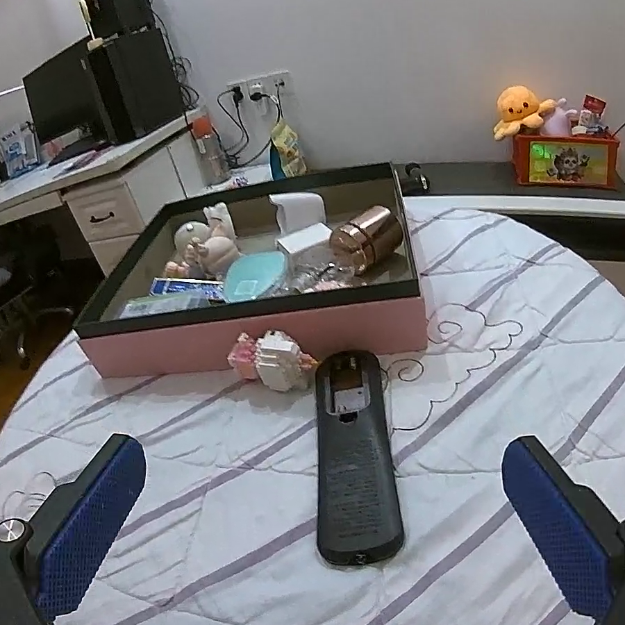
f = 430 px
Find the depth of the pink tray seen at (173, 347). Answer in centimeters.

31.3 centimeters.

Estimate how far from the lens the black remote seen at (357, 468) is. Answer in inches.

8.8 inches.

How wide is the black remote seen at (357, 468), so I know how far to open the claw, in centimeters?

4.2 centimeters.

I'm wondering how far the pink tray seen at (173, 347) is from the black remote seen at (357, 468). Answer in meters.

0.171 meters.

